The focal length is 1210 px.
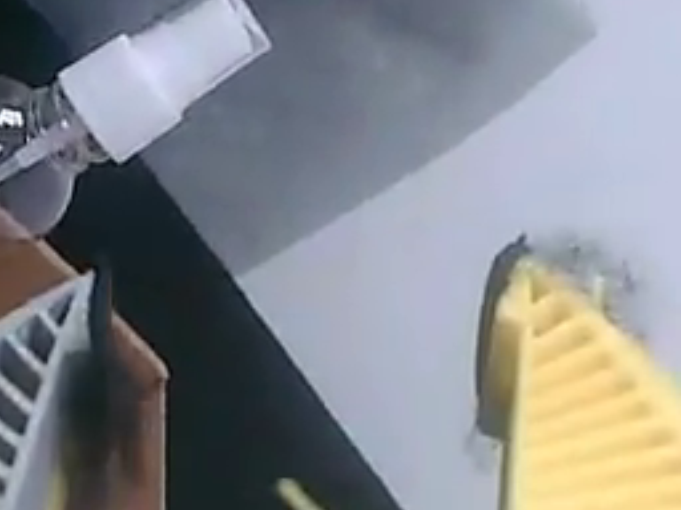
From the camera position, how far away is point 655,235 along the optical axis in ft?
2.597

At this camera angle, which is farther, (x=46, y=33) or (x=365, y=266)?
(x=365, y=266)

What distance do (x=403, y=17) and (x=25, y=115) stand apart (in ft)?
0.908

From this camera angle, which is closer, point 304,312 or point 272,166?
point 272,166

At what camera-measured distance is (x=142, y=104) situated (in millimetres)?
254

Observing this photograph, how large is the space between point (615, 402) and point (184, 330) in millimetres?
446

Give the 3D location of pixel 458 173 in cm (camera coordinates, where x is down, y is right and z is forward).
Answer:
(-5.5, 8.0, 82.9)

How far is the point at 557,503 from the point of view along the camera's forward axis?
0.104 metres

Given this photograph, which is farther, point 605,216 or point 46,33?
point 605,216

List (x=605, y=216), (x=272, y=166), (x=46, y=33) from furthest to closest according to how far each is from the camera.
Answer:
(x=605, y=216)
(x=272, y=166)
(x=46, y=33)

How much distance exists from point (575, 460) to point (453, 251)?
71.8 cm

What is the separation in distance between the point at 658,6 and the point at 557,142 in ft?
0.367

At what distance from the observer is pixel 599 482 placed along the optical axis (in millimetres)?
105

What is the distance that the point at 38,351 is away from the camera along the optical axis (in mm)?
120

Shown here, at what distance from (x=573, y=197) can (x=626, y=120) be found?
0.061 m

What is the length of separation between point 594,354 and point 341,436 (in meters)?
0.568

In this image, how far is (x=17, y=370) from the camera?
0.114 metres

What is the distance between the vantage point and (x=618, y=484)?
0.105 m

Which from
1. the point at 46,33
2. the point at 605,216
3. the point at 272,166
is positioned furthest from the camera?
the point at 605,216

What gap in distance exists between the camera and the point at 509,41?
0.552 metres

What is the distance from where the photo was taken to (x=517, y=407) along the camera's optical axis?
115 millimetres

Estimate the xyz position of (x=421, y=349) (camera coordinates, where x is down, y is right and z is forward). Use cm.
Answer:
(6.2, 5.4, 82.4)

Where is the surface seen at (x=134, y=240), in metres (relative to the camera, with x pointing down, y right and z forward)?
(-0.006, -0.092, 0.538)
